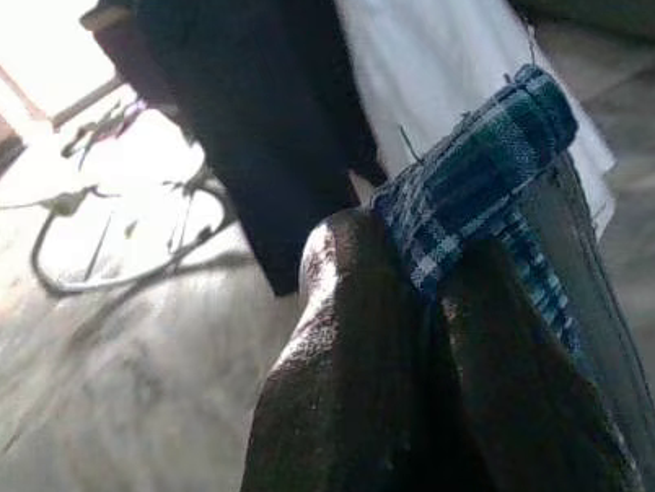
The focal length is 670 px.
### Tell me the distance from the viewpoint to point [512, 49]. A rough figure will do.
72 centimeters

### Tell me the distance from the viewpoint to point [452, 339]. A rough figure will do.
6 centimeters

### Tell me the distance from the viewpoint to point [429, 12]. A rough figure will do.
69 centimeters

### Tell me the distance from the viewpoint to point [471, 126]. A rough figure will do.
7 centimeters

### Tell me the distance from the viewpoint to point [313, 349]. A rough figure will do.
7 centimeters

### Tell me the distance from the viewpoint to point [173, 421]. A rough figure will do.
117 centimeters

